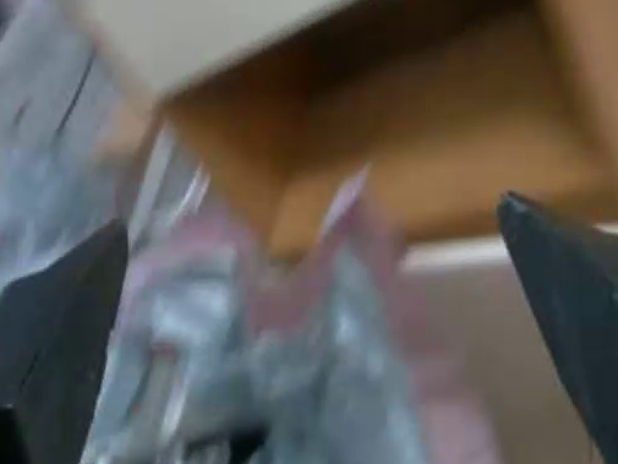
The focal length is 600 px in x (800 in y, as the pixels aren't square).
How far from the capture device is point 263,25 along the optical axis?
0.52 m

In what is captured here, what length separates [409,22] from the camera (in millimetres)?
748

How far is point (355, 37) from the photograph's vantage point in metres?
0.80

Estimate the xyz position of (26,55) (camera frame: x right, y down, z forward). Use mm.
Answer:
(-1020, -476, 2056)

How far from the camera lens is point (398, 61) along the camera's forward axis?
72.6cm

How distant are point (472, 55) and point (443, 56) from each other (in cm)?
3.8

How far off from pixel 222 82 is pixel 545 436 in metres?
0.42

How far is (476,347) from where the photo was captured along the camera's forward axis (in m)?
0.36

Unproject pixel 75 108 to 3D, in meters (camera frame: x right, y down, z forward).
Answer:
(-0.617, -0.244, 1.519)

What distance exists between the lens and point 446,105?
2.126ft

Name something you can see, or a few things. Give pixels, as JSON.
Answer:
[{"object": "garbage bag", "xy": [318, 448]}]

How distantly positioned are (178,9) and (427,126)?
28.3cm

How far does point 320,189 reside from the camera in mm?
705

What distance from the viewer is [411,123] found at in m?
0.67
